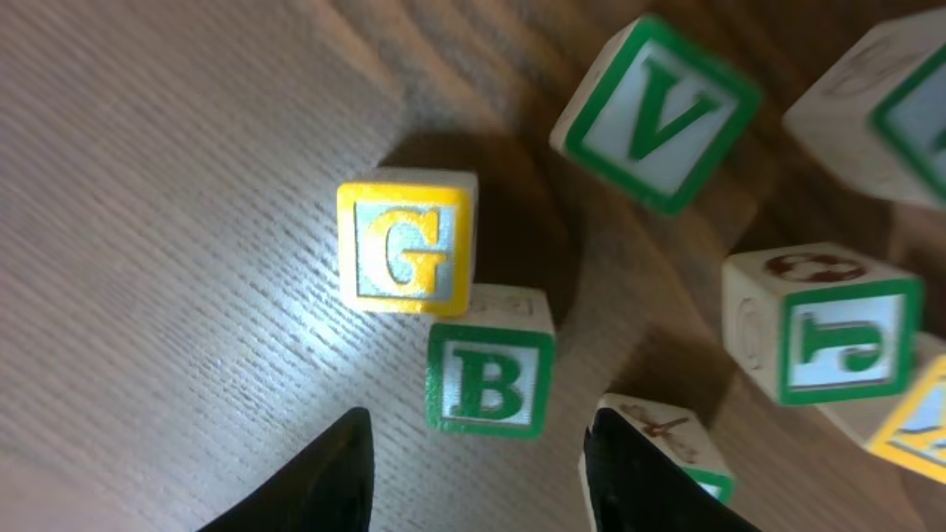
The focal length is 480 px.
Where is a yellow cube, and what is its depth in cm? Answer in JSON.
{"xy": [405, 207], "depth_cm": 10.6}
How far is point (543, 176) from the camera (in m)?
0.133
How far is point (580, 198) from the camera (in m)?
0.134
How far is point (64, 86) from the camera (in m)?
0.132
